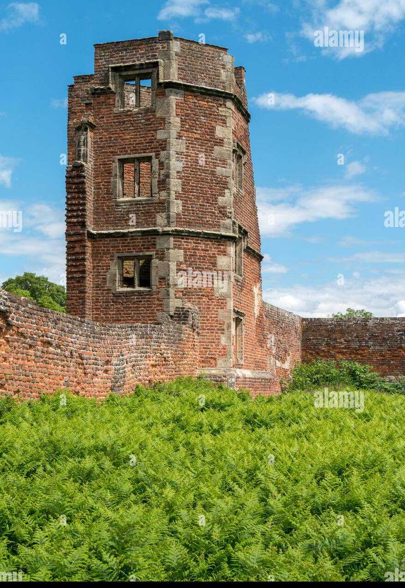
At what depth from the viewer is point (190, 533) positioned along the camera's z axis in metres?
5.48

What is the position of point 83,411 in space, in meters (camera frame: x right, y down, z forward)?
(-2.15, 2.12, 11.04)

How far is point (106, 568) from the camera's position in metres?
4.86

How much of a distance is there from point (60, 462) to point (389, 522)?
4.05m

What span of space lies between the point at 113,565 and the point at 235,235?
14.9 m

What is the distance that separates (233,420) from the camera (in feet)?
37.8

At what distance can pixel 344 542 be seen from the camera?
537 cm

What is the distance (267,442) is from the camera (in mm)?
9472

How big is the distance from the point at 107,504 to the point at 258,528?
1.64 metres

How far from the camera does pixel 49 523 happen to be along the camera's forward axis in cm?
571

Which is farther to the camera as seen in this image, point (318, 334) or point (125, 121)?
point (318, 334)

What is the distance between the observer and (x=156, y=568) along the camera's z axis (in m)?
4.88

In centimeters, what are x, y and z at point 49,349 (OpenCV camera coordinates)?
(-282, 103, 1125)

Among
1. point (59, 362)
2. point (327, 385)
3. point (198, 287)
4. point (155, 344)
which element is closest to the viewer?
point (59, 362)

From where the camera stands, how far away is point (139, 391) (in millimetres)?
14075

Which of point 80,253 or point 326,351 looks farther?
point 326,351

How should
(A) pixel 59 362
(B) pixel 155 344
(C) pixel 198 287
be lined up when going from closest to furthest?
(A) pixel 59 362, (B) pixel 155 344, (C) pixel 198 287

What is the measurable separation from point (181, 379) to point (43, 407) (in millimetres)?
6632

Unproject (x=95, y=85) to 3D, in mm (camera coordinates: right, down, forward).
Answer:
(-3423, -6667, 19616)

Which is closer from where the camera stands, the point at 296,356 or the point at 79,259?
the point at 79,259

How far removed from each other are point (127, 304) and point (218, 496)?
41.2 ft

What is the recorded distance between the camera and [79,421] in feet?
32.4

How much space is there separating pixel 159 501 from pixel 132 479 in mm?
926
